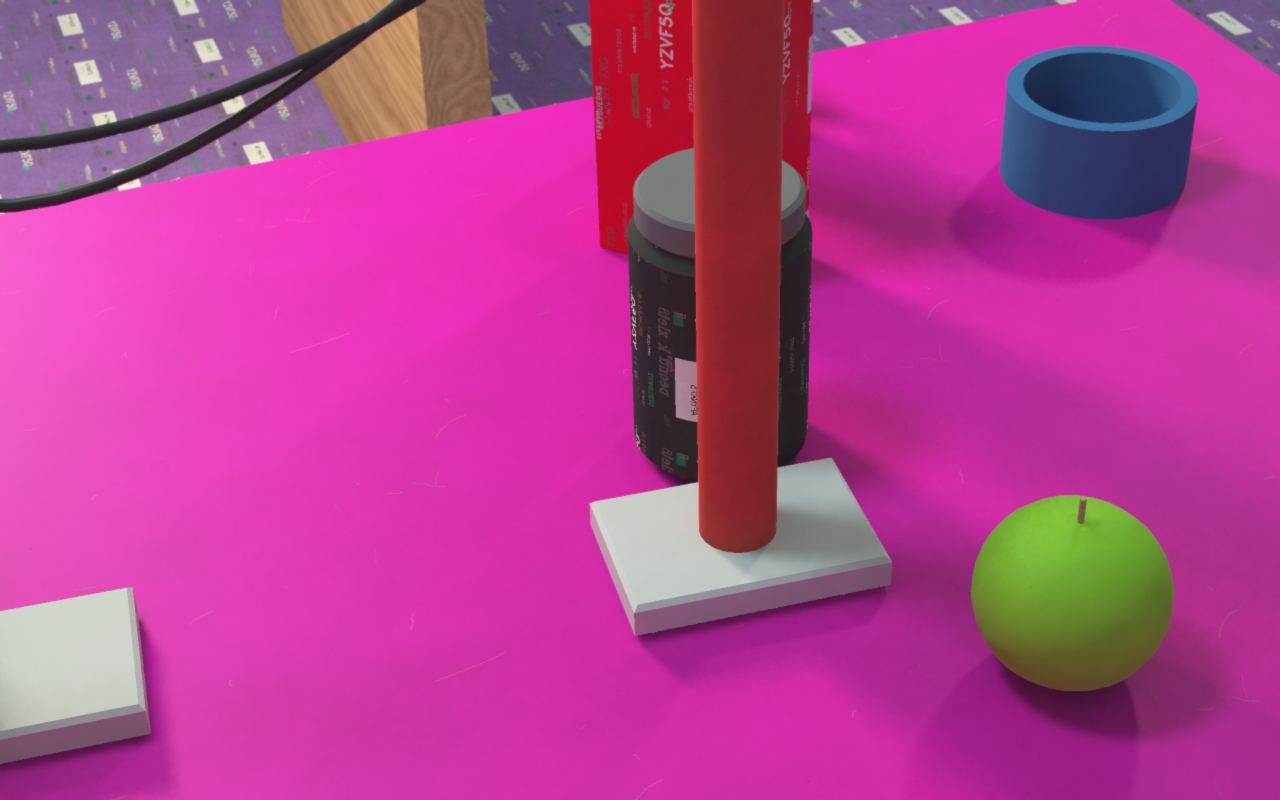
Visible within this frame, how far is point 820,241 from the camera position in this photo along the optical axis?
0.992m

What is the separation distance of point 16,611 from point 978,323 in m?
0.432

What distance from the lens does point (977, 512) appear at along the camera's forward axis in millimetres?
820

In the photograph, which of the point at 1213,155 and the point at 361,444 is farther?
the point at 1213,155

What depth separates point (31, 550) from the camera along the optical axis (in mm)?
816

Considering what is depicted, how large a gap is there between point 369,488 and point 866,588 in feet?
0.683

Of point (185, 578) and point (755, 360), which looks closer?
point (755, 360)

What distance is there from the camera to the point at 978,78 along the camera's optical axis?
1127mm

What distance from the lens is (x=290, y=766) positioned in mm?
716

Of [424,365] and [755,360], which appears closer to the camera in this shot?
[755,360]

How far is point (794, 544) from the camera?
783 millimetres

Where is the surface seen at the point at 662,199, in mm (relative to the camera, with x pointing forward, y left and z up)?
(784, -9, 76)

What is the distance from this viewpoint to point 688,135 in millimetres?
930

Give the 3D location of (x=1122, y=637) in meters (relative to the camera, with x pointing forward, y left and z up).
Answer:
(0.699, -0.163, -0.080)

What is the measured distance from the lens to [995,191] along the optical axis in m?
1.026

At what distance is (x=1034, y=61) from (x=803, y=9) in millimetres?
185

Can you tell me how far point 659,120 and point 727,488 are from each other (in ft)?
0.768

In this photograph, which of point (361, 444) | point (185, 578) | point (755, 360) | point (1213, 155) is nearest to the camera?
point (755, 360)

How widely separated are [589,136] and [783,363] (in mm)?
314

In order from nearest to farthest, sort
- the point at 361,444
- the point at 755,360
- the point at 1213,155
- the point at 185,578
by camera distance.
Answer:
the point at 755,360 → the point at 185,578 → the point at 361,444 → the point at 1213,155

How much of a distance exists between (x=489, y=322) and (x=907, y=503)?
223 millimetres

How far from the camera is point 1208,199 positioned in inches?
39.92

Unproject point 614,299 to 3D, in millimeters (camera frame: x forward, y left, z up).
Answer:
(954, 12, 46)
